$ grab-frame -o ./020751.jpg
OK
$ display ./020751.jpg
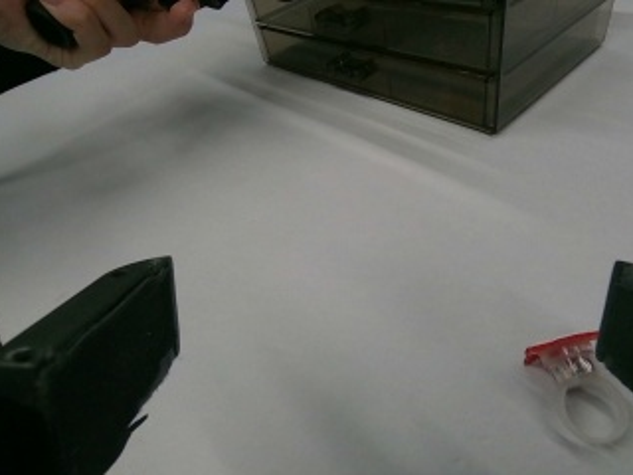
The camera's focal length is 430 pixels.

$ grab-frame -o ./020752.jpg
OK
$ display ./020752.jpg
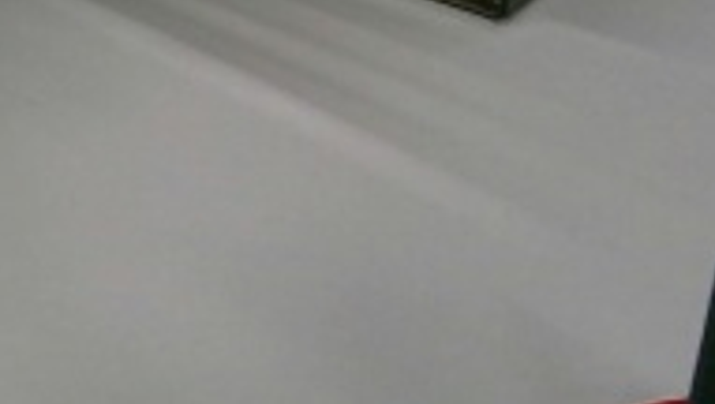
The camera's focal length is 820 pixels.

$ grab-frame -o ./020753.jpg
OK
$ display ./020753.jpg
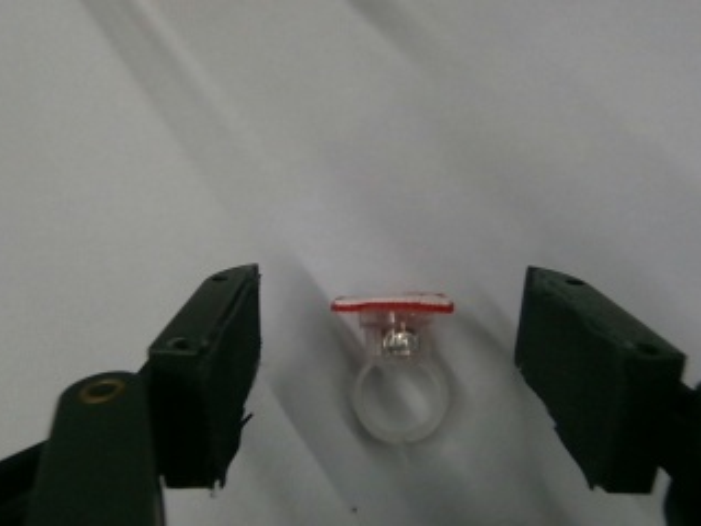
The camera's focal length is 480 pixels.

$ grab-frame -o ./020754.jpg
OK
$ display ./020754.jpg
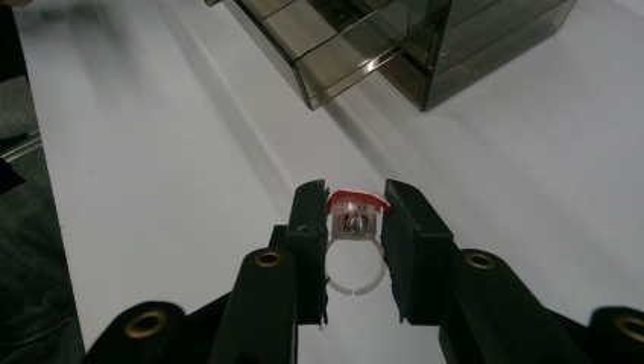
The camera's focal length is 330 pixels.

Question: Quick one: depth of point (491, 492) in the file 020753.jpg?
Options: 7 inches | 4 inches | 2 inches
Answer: 4 inches

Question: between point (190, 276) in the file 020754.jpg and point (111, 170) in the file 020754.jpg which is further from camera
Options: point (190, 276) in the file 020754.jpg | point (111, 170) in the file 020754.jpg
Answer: point (111, 170) in the file 020754.jpg

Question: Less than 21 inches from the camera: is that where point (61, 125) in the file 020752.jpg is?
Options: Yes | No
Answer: Yes

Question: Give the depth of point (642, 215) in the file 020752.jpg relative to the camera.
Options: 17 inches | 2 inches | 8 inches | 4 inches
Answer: 8 inches

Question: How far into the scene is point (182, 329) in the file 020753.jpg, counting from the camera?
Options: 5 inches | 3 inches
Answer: 3 inches

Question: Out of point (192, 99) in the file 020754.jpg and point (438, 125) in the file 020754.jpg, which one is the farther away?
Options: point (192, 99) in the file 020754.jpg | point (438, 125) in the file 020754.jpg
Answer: point (192, 99) in the file 020754.jpg

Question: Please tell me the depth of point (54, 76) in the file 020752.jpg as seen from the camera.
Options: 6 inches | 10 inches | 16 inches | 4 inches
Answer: 10 inches

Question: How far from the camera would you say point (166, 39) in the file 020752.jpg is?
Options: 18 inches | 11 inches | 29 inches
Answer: 11 inches

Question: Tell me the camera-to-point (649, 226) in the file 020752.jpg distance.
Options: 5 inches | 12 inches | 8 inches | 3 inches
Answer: 8 inches

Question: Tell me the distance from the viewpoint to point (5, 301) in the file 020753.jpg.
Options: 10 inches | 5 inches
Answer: 5 inches

